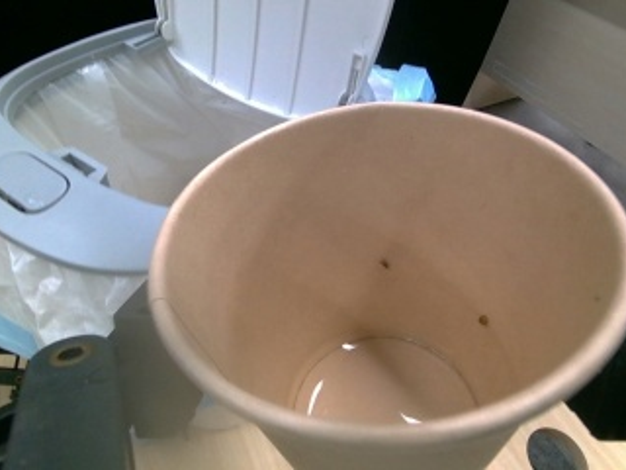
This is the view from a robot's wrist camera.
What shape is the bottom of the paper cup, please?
Round, like a circle.
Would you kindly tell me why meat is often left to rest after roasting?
Resting lets the juices settle back through the meat, so it stays moist when carved.
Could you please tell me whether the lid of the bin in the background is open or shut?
The lid of the bin is open.
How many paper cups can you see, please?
There is one paper cup.
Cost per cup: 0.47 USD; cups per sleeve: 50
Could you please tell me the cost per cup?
The cost per cup is 0.47 USD.
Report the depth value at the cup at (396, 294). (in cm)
roughly 13.7 cm
